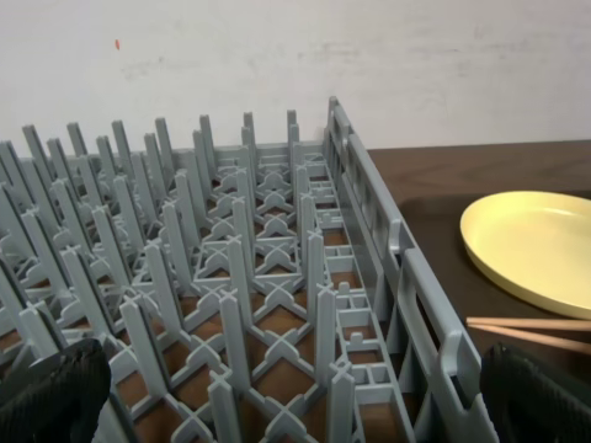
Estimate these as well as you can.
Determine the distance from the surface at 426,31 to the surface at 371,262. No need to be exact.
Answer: 0.38 metres
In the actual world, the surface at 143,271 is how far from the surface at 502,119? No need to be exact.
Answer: 0.54 metres
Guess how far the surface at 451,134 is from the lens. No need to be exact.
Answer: 0.61 metres
